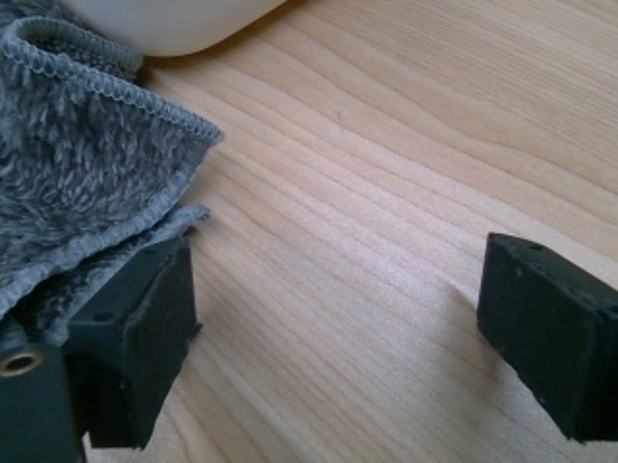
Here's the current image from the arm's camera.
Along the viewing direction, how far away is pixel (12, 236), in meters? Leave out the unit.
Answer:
0.110
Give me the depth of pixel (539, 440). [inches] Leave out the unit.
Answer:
4.3
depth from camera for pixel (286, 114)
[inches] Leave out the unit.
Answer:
6.0
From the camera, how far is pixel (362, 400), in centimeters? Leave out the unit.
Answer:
11.3
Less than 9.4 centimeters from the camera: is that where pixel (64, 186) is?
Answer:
no
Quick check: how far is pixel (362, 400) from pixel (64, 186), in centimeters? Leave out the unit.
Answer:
10.9
